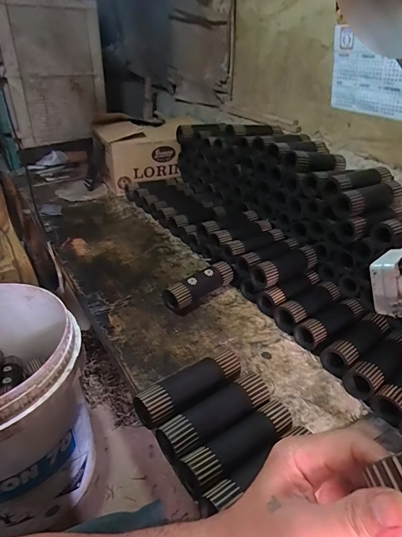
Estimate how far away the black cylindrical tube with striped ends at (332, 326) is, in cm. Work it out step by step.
Edges: (297, 344), (359, 300)
True size: about 15.9 cm
Size in the image = sqrt((359 - 297)^2 + (344 - 300)^2) = 76 px
Focal length: about 360 px
Distance = focal length * true size / size in the image = 360 * 15.9 / 76 = 75.3 cm
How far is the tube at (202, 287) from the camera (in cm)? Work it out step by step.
Edges: (165, 306), (232, 268)
True size: about 17.6 cm
Size in the image = sqrt((232 - 165)^2 + (306 - 268)^2) = 77 px
Distance = focal length * true size / size in the image = 360 * 17.6 / 77 = 82.3 cm
